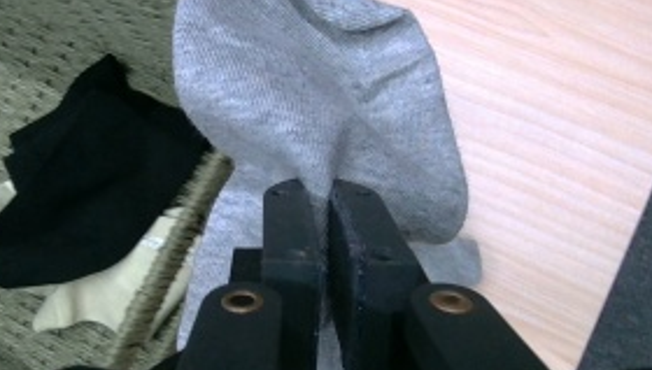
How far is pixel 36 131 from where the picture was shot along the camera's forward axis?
31.2cm

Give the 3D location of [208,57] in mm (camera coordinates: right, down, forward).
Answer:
(-27, -29, 114)

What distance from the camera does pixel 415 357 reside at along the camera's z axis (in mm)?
69

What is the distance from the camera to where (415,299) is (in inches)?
2.91

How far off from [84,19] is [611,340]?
3.145 feet

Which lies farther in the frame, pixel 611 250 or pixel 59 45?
pixel 59 45

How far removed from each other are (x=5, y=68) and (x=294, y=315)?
14.43 inches

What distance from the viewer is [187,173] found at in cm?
31.0

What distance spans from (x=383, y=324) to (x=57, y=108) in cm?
31.7

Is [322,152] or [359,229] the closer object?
[359,229]

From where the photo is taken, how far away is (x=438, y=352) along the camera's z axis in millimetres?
63

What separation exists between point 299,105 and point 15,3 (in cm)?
33.2

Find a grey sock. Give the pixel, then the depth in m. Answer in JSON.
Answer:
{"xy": [308, 87], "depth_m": 0.130}

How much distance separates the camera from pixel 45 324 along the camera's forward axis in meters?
0.29

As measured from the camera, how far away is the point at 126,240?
28.8 cm

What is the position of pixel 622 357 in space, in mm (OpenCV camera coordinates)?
(500, 293, 911)

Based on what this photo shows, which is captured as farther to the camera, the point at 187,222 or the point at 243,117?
the point at 187,222

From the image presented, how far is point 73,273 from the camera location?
0.914ft
